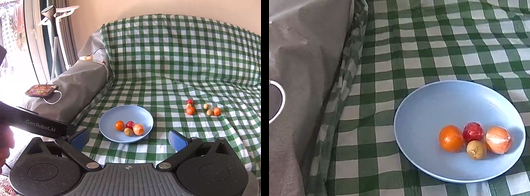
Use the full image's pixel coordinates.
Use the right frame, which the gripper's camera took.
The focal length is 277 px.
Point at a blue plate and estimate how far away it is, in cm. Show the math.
Position in the image: (419, 109)
Opposite edges: (393, 121), (525, 142)
Apparent size = sqrt((525 - 393)^2 + (142 - 121)^2) = 134 px
Real size ≈ 19.8 cm
Distance from the camera = focal length * real size / apparent size = 277 * 19.8 / 134 = 40.9 cm
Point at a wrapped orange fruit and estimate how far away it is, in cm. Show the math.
Position in the image: (499, 139)
Opposite edges: (496, 153), (500, 126)
Apparent size = sqrt((500 - 496)^2 + (153 - 126)^2) = 27 px
Real size ≈ 3.9 cm
Distance from the camera = focal length * real size / apparent size = 277 * 3.9 / 27 = 40.0 cm
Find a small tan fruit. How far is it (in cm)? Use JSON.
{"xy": [476, 149], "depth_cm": 37.7}
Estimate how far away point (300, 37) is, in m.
0.382
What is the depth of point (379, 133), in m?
0.428
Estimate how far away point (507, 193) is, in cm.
35.5
